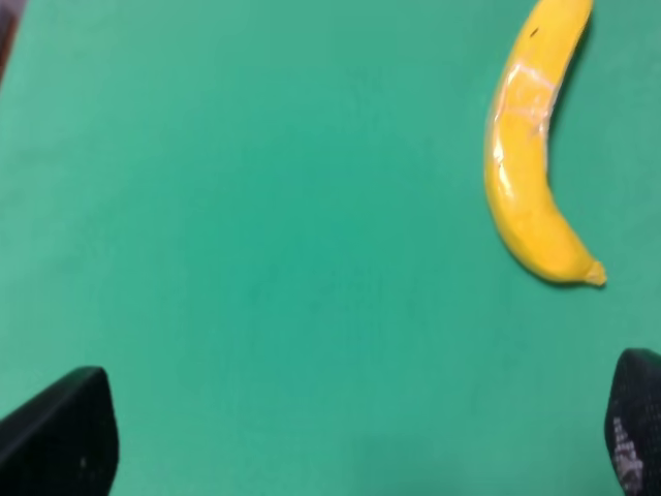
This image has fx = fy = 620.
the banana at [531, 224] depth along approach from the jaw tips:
0.21 meters.
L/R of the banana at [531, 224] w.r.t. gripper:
Right.
